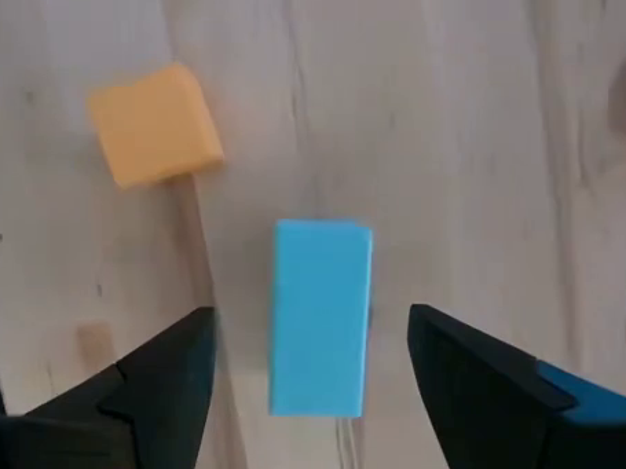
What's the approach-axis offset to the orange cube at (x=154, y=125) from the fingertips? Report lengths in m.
Approx. 0.04 m.
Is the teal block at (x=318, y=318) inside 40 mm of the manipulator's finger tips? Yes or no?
Yes.
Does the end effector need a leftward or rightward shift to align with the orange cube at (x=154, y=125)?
That's left.
